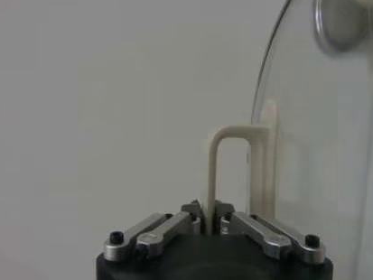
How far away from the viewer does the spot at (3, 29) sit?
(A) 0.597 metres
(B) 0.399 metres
A
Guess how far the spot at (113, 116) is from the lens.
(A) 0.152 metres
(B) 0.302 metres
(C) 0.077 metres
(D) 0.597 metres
D
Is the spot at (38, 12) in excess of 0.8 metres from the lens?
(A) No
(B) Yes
A
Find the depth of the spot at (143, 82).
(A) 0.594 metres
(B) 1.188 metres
A
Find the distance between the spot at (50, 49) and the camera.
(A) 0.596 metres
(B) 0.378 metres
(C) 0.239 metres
A
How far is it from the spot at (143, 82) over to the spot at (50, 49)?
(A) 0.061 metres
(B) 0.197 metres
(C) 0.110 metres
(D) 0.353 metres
B
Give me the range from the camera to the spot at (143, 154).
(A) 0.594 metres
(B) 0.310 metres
A
